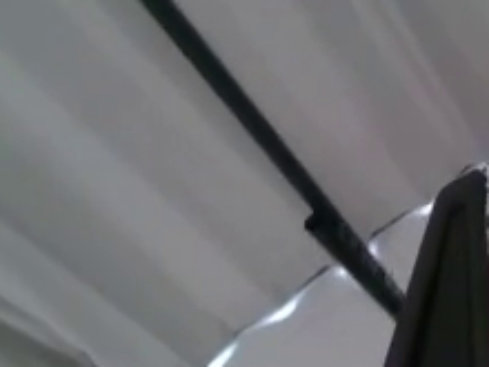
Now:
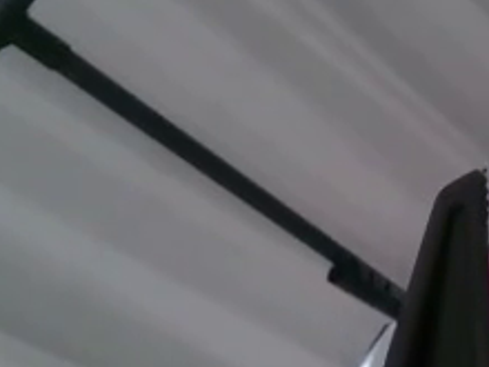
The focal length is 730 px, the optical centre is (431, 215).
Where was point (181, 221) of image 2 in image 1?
[152, 112]
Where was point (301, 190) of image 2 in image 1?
[281, 114]
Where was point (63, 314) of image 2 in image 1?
[7, 173]
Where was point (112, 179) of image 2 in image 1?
[94, 51]
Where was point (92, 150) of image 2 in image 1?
[81, 15]
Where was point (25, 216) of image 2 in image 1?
out of view
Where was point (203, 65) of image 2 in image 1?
out of view
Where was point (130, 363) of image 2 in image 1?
[63, 239]
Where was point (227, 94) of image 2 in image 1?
out of view
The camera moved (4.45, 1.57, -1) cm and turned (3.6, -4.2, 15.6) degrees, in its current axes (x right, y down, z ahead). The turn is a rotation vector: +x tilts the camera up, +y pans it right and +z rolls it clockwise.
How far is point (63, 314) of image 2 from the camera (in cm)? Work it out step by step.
Match in image 1: (7, 173)
Lens distortion: small
Without the rotation = (7, 173) rotated by (-3.6, 4.2, -15.6) degrees = (84, 323)
Shift in x = 84 - 63 = 21 px
Pixels from centre = 84 - 431 = -347 px
Depth = (focal length × move right - pixels from centre × move ahead) / shift = (730 × 4.45 - (-347) × (-1)) / 21 = (3248.5 - 347) / 21 = 2901.5 / 21 = 138.2 cm
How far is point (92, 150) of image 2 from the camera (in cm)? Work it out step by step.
Match in image 1: (81, 15)
Lens distortion: small
Without the rotation = (81, 15) rotated by (-3.6, 4.2, -15.6) degrees = (115, 158)
Shift in x = 115 - 92 = 23 px
Pixels from centre = 115 - 431 = -316 px
Depth = (focal length × move right - pixels from centre × move ahead) / shift = (730 × 4.45 - (-316) × (-1)) / 23 = (3248.5 - 316) / 23 = 2932.5 / 23 = 127.5 cm
